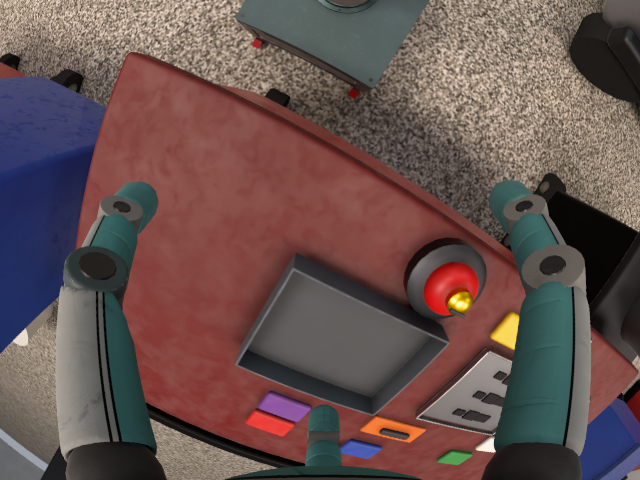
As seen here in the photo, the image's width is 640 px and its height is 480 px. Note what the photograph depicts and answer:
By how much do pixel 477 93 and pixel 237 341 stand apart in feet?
4.012

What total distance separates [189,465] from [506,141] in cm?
341.1

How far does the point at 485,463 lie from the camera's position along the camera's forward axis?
0.691 meters

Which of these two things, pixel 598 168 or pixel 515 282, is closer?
pixel 515 282

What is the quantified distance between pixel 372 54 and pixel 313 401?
0.874 metres

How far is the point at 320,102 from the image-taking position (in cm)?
111.6

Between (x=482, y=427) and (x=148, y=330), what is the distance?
743 mm

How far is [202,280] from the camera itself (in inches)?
17.37

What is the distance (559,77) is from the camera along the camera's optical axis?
3.299 feet

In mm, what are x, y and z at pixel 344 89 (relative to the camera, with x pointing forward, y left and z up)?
(1094, -91, 562)

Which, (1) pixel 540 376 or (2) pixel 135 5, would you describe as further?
(2) pixel 135 5

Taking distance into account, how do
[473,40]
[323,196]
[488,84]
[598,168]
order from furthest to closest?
1. [598,168]
2. [488,84]
3. [473,40]
4. [323,196]

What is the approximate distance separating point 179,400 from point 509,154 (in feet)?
4.738

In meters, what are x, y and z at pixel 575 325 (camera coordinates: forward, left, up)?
(0.060, -0.064, -0.022)

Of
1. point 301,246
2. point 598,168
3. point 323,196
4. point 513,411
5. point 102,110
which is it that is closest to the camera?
point 513,411

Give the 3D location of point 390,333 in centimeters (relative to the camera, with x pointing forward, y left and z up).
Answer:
(46.9, -10.9, -14.4)

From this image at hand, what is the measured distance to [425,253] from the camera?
0.398m

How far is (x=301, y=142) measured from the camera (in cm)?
36.3

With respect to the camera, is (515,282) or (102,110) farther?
(102,110)

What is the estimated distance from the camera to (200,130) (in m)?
0.357

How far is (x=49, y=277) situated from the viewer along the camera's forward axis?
26.20 inches

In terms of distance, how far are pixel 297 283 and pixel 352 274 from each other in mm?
77

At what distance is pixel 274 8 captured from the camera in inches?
28.76
